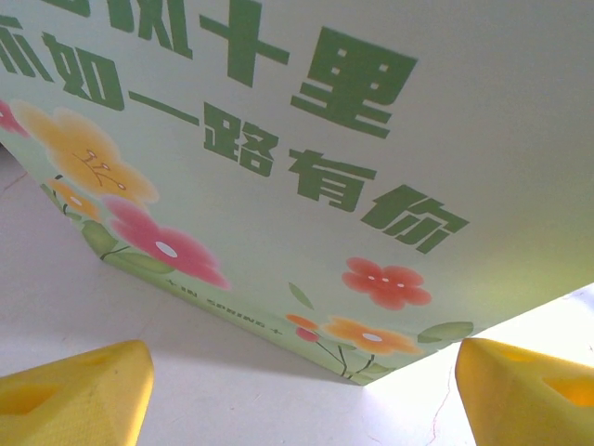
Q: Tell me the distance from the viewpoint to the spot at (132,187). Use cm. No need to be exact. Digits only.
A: 14
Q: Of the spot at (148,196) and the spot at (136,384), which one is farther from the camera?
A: spot at (148,196)
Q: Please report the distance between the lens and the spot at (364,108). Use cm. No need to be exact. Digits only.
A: 7
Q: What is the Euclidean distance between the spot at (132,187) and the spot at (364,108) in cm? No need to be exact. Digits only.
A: 10
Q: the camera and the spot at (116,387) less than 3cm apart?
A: No
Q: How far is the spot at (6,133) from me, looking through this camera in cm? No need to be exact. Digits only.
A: 14
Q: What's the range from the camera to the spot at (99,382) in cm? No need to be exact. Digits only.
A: 7
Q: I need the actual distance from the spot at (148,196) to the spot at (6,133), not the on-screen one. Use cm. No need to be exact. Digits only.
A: 7
